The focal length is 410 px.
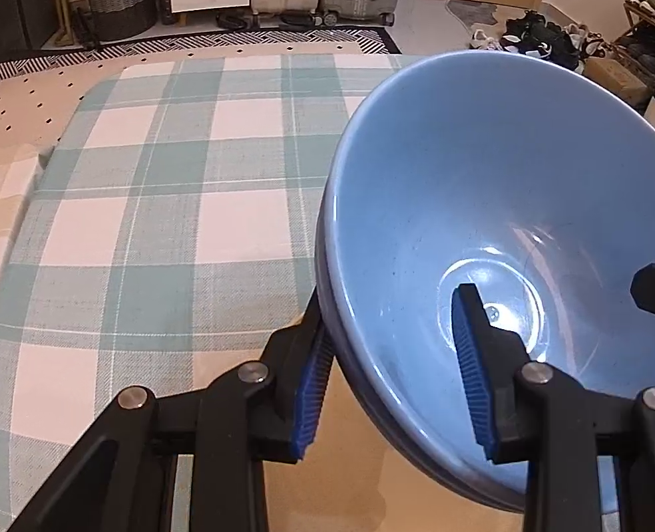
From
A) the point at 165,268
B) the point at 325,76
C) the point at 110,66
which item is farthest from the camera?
the point at 110,66

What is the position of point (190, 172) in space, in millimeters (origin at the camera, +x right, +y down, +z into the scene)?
(-162, -101, 445)

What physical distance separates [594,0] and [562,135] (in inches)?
117.80

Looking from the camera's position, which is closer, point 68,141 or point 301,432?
point 301,432

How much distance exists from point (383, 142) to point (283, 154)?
358 mm

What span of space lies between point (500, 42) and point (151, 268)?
2232 mm

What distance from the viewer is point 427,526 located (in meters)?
0.245

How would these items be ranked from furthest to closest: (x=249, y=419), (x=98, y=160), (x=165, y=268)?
(x=98, y=160) → (x=165, y=268) → (x=249, y=419)

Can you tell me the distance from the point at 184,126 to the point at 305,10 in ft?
5.817

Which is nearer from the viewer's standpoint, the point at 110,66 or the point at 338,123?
the point at 338,123

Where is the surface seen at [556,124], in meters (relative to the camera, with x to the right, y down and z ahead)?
(0.104, -0.062, 0.156)

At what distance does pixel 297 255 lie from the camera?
388 mm

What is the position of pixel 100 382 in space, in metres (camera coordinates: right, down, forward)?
(-0.193, 0.107, 0.298)

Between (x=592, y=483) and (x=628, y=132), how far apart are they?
17.0 cm

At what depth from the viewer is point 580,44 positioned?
71.78 inches

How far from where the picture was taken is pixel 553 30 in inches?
70.80

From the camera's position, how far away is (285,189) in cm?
43.8

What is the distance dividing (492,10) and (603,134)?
2964mm

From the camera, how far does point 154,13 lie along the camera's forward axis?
1.814m

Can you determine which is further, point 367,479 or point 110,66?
point 110,66

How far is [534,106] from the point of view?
153 millimetres

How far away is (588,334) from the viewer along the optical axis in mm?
166

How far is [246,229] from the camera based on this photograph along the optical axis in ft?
1.320
